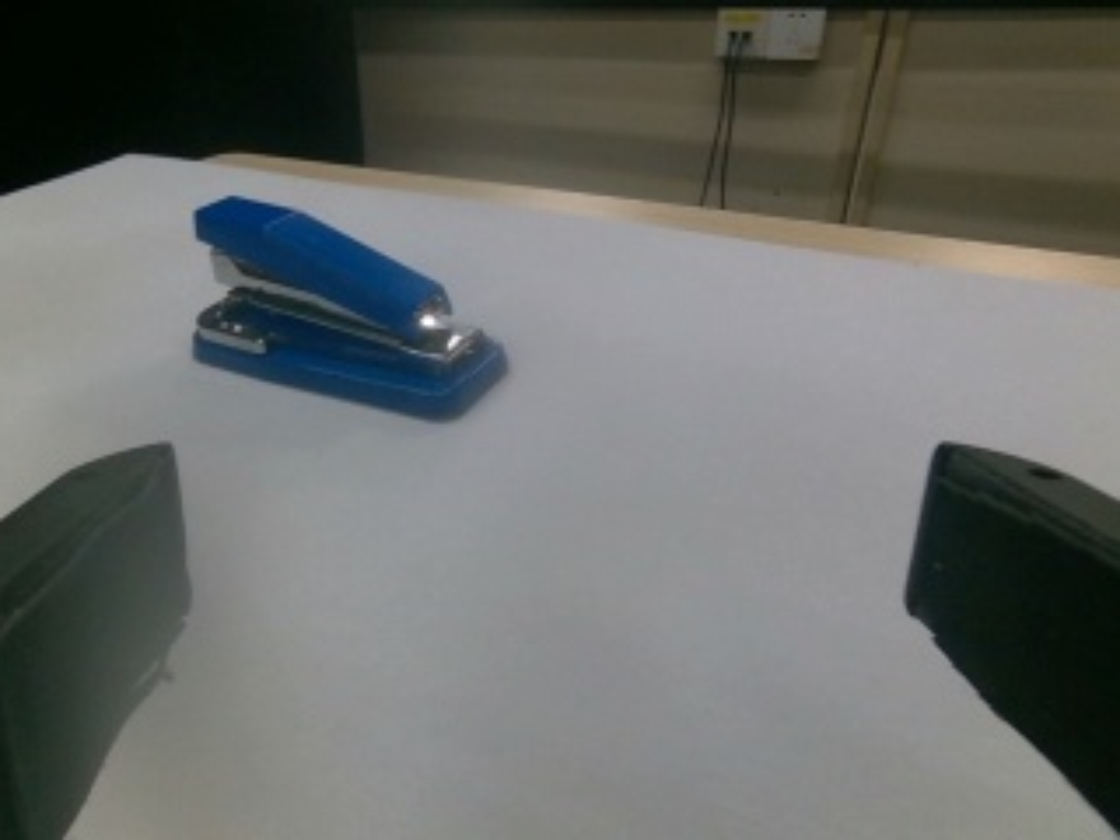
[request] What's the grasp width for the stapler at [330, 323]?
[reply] 0.059 metres.
